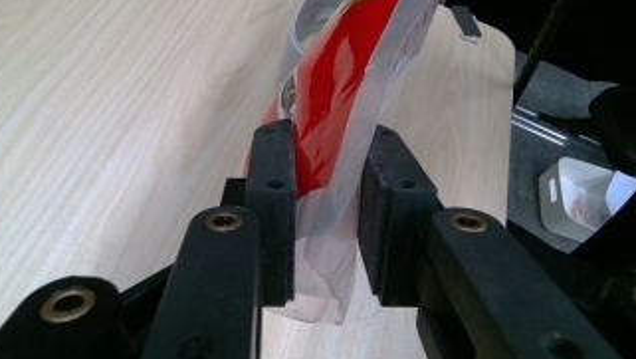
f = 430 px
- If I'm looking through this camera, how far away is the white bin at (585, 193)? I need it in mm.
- It's about 1163mm away.
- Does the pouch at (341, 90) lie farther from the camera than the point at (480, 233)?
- yes
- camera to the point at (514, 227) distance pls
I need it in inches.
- 18.3in from the camera.
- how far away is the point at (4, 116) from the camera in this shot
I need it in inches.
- Roughly 11.0in.
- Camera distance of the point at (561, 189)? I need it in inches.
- Somewhere near 44.8in.
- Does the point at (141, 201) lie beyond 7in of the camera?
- yes
